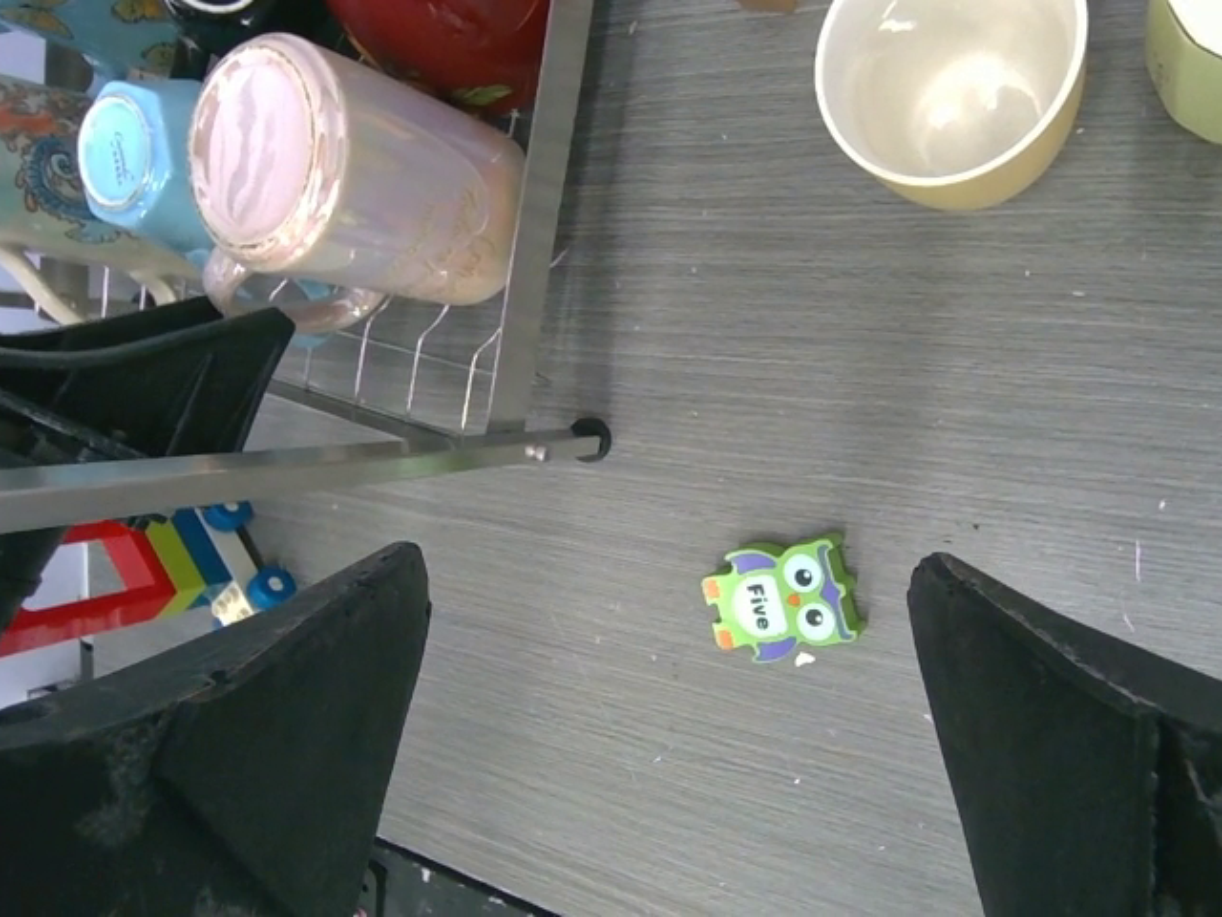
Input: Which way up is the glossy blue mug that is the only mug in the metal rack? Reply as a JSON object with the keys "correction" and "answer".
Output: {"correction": "The rack holds more than one mug, including a shiny pink one.", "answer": "The blue one is lying with its base facing the camera."}
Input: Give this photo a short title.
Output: Gripper above a toy owl
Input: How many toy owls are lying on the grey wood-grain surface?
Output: There is one toy owl on the surface.
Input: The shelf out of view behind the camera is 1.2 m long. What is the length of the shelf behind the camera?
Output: The shelf behind the camera is 1.2 m long.
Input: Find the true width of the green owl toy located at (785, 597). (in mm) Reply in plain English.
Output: It measures about 68 millimeters.
